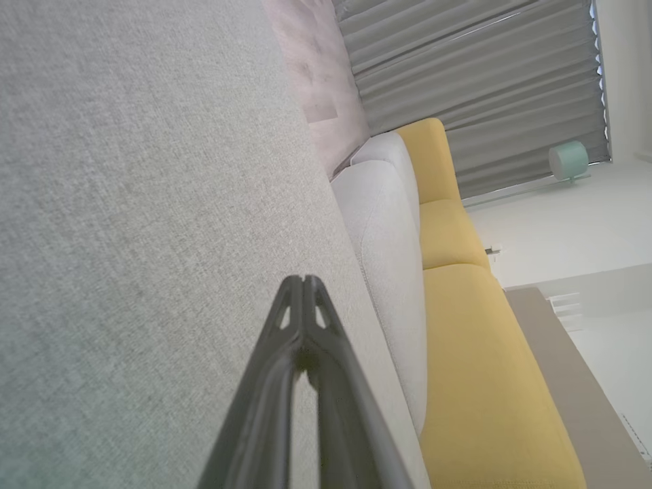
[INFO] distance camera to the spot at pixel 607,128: 3.099 m
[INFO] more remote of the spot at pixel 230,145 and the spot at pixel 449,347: the spot at pixel 449,347
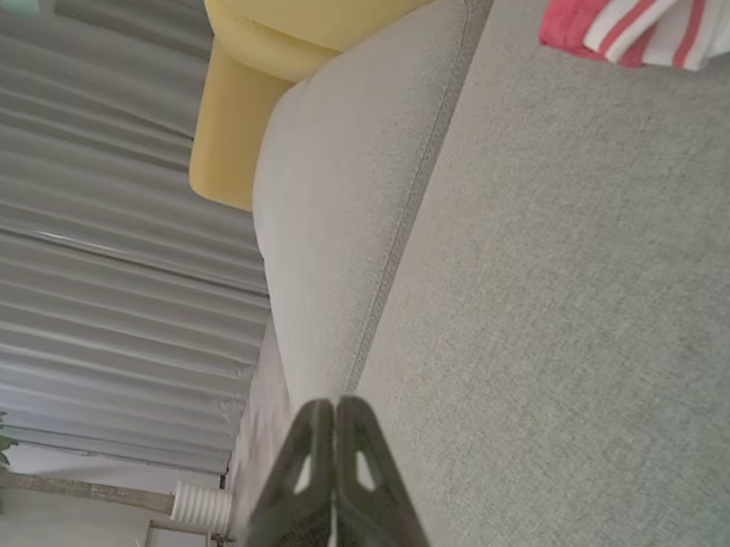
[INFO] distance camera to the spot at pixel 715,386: 0.151 m
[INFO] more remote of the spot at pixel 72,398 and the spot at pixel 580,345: the spot at pixel 72,398
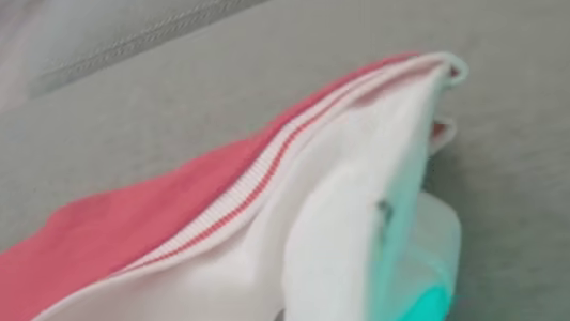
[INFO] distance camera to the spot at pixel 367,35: 0.232 m
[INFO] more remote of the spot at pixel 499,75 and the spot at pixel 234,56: the spot at pixel 234,56
